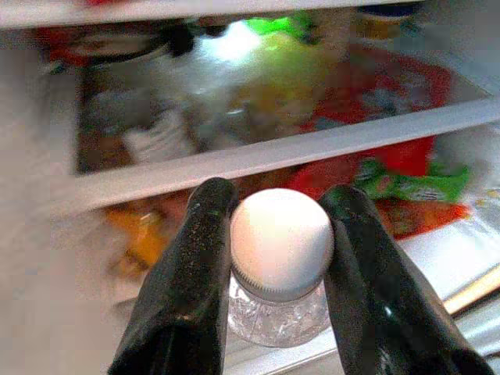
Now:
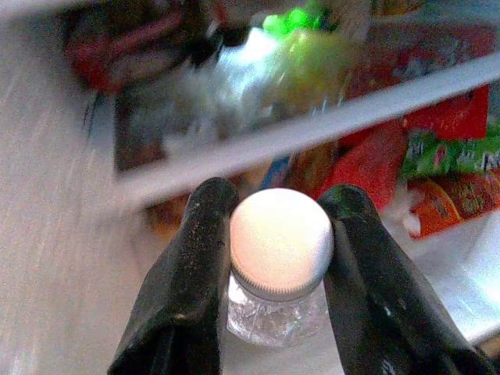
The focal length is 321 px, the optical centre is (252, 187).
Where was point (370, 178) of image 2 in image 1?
[320, 194]
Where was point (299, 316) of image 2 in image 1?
moved
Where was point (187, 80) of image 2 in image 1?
[160, 65]
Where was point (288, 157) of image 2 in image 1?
hidden
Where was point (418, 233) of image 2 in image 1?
hidden
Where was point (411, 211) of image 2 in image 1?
hidden
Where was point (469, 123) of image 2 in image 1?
[413, 161]
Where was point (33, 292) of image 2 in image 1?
out of view
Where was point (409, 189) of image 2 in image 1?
hidden
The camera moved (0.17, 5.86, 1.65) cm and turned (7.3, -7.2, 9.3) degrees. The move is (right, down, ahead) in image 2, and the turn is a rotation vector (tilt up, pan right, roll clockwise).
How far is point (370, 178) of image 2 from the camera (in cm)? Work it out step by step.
Same point in image 1: (320, 194)
Lens distortion: small
Corrected for the turn = (320, 194) rotated by (-7.3, 7.2, -9.3) degrees = (368, 221)
Disparity in y = 221 − 178 = 43 px
Pixels from centre = 221 − 187 = 34 px
Depth = (focal length × move down − pixels from centre × move ahead) ÷ disparity = (321 × 5.86 − 34 × 1.65) ÷ 43 = (1881.06 − 56.1) ÷ 43 = 1824.96 ÷ 43 = 42.4 cm
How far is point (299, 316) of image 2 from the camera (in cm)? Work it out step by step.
Same point in image 1: it moved, so can't triangulate
Depth by eye ≈ 10.9 cm
